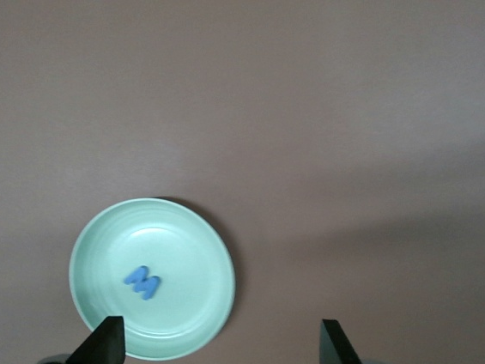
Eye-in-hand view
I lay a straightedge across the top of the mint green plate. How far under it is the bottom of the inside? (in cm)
2 centimetres

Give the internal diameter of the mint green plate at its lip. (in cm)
19 centimetres

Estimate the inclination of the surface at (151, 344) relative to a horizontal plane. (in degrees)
36 deg

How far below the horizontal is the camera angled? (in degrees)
86 deg

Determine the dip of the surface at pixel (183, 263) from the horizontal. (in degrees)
1 deg

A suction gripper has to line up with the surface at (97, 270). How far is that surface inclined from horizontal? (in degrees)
21 deg

